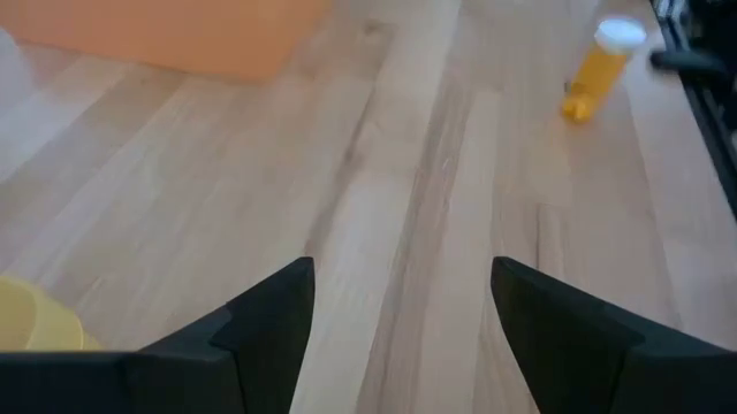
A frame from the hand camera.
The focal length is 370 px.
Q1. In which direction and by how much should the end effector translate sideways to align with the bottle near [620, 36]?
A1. 136 mm to the right

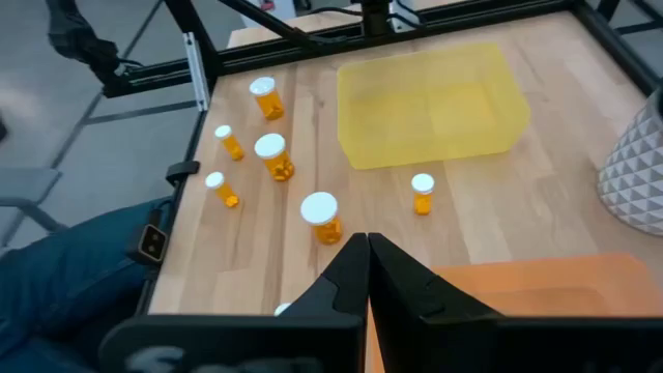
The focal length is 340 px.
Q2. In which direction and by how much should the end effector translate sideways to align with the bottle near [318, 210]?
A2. 29 mm to the left

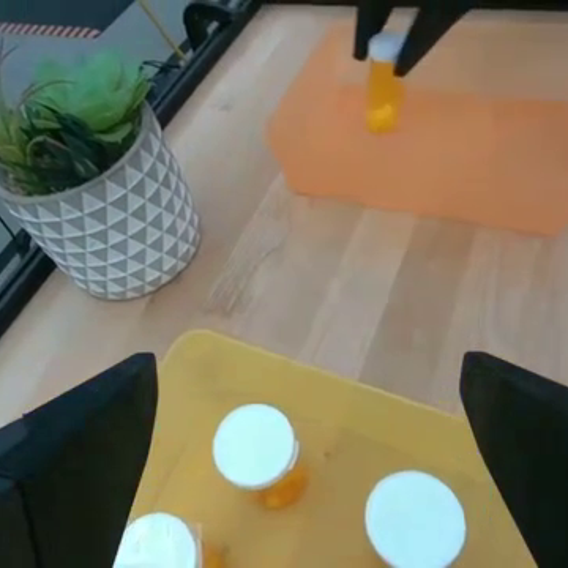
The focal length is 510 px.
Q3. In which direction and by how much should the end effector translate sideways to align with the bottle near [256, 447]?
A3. 16 mm to the left

